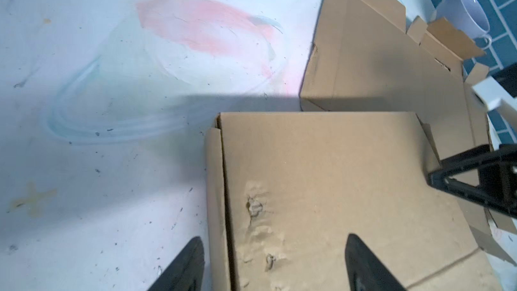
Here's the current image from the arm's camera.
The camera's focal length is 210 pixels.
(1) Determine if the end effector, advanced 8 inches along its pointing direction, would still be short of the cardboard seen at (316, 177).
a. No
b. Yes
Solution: a
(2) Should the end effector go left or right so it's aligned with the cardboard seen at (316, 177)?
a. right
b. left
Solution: a
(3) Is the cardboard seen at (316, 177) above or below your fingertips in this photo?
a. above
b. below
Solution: a
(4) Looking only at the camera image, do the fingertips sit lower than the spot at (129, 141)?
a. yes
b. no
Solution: a
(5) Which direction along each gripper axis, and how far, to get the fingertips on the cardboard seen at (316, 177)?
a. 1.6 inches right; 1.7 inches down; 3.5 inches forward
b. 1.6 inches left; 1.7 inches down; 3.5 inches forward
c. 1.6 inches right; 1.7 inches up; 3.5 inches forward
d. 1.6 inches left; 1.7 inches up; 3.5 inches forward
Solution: a
